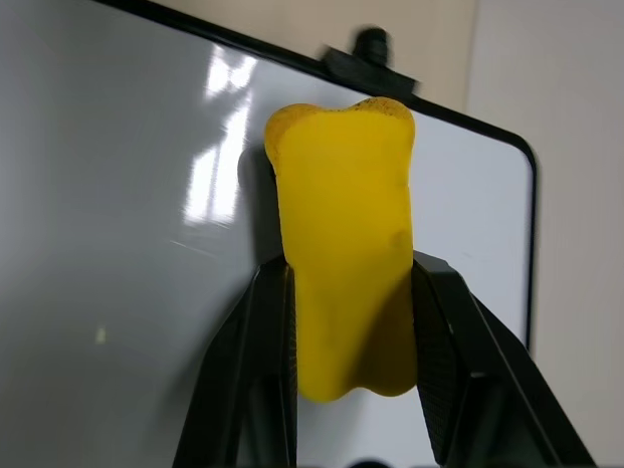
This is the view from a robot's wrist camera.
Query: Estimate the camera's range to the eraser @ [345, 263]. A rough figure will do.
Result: approximately 3 inches
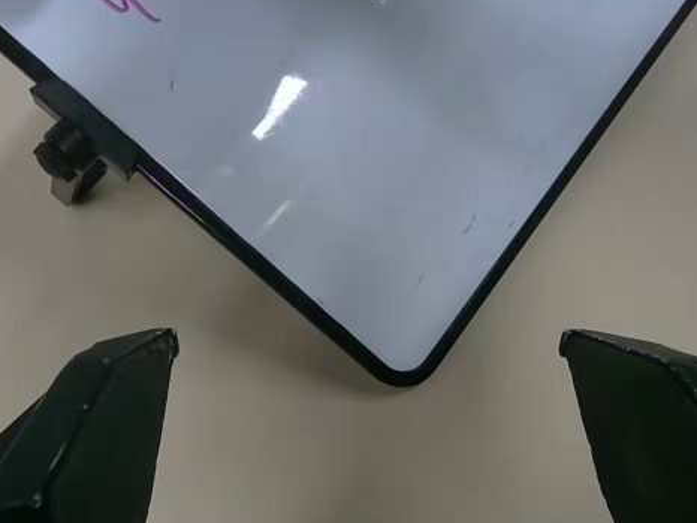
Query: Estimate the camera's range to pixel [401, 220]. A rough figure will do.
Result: approximately 7 inches
